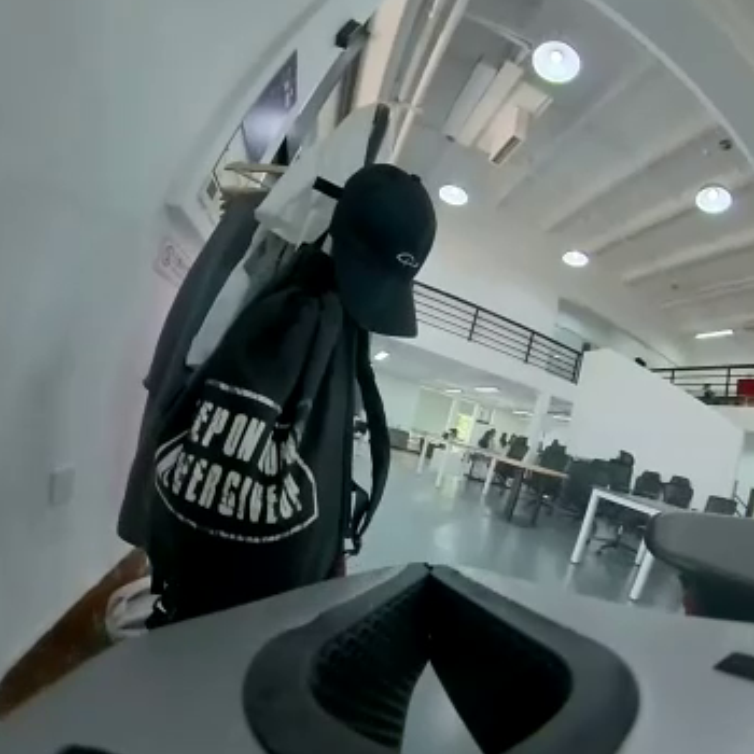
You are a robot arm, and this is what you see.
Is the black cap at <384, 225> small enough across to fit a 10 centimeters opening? no
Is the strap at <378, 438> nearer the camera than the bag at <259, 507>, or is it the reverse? bag
